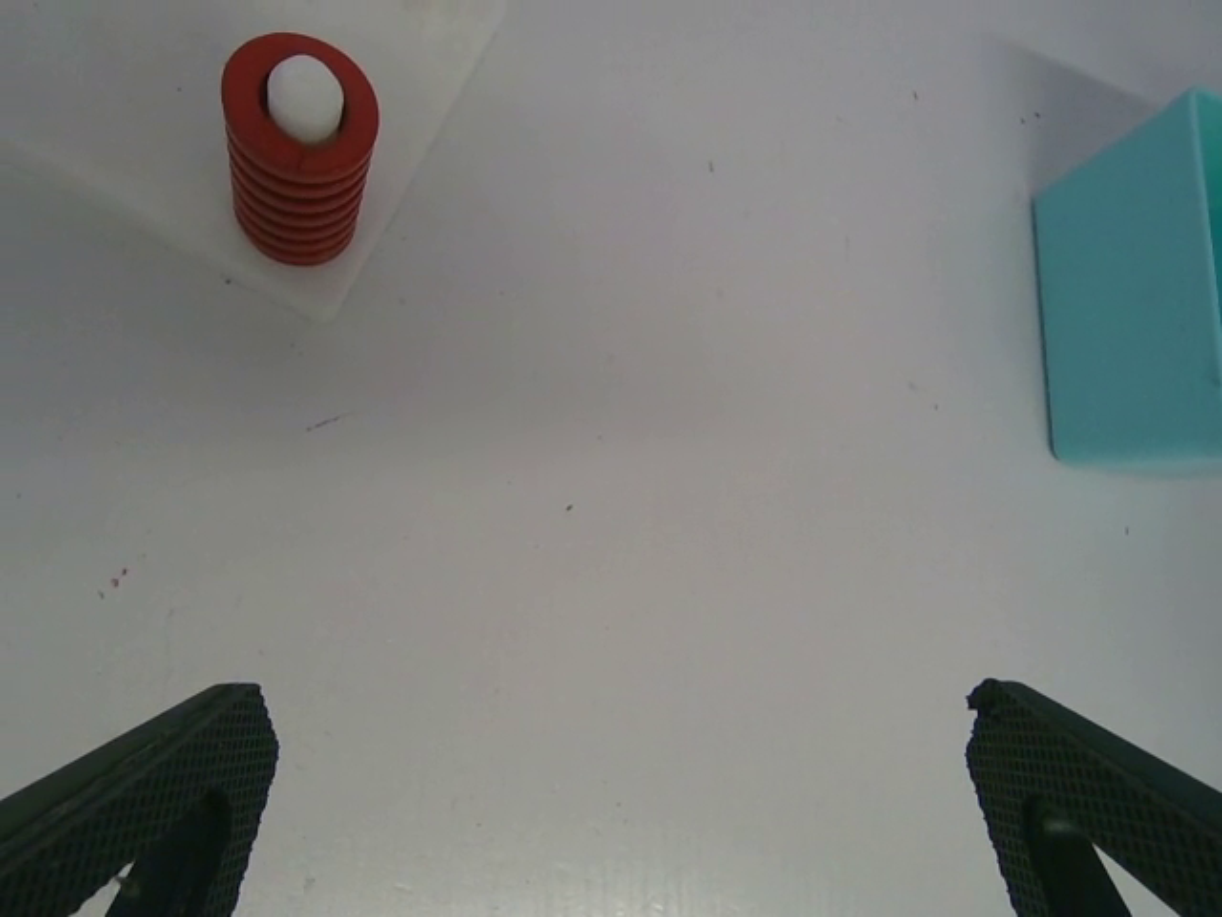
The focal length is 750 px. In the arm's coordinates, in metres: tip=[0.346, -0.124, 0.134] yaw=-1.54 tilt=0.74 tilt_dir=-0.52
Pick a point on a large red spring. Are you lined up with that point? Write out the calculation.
Large red spring: at (298, 191)
Where the gripper would land if it went straight down: (421, 662)
Gap right in the picture ≈ -0.040 m
Gap up in the picture ≈ 0.101 m
Picture right, in the arm's axes = (cos(yaw), sin(yaw)) = (cos(-1.54), sin(-1.54)) = (0.031, -1.000)
Picture up, in the arm's axes = (-sin(yaw), cos(yaw)) = (1.000, 0.031)
Move = gap right * picture right + gap up * picture up = -0.040 * (0.031, -1.000) + 0.101 * (1.000, 0.031) = (0.100, 0.043) m
New position = tip + move = (0.346, -0.124) + (0.100, 0.043) = (0.446, -0.081) m
Distance to move = sqrt(0.100^2 + 0.043^2) = 0.109 m
Lined up (within 0.02 m)? 0.109 >= 0.02, so no
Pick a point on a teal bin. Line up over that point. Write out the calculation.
Teal bin: at (1131, 224)
Where the gripper would land if it went straight down: (421, 662)
Gap right in the picture ≈ 0.262 m
Gap up in the picture ≈ 0.159 m
Picture right, in the arm's axes = (cos(yaw), sin(yaw)) = (cos(-1.54), sin(-1.54)) = (0.031, -1.000)
Picture up, in the arm's axes = (-sin(yaw), cos(yaw)) = (1.000, 0.031)
Move = gap right * picture right + gap up * picture up = 0.262 * (0.031, -1.000) + 0.159 * (1.000, 0.031) = (0.167, -0.257) m
New position = tip + move = (0.346, -0.124) + (0.167, -0.257) = (0.513, -0.381) m
Distance to move = sqrt(0.167^2 + (-0.257)^2) = 0.306 m
Lined up before the move (within 0.02 m)? 0.306 >= 0.02, so no
